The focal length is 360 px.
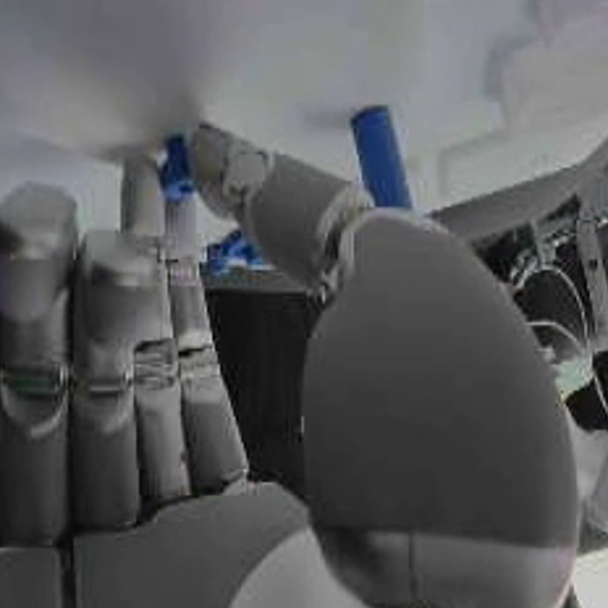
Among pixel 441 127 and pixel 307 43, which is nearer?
pixel 307 43

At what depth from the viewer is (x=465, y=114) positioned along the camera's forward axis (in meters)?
0.16

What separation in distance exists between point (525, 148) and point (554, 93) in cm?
6.7

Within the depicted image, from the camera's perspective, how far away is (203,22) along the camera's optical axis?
0.227 feet

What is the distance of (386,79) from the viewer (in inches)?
4.61

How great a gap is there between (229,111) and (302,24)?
1.39 inches

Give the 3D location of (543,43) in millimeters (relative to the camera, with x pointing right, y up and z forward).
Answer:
(101, 82, 112)

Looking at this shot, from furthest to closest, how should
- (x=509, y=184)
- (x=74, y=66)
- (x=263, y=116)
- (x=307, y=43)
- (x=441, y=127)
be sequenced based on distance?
(x=509, y=184), (x=441, y=127), (x=263, y=116), (x=307, y=43), (x=74, y=66)

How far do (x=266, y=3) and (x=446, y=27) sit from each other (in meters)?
0.07

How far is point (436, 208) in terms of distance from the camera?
1.147ft

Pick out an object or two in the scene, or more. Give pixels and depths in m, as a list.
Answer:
- small blue peg (386, 158): 0.118 m

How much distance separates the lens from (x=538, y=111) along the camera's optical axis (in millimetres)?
166

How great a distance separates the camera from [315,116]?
125 mm

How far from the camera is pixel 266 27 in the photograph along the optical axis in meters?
0.08

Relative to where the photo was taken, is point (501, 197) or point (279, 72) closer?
point (279, 72)

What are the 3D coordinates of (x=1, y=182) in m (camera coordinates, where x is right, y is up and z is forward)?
(-0.127, 0.041, 0.109)

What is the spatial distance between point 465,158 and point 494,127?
2.7 centimetres

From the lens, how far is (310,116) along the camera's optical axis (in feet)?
0.41
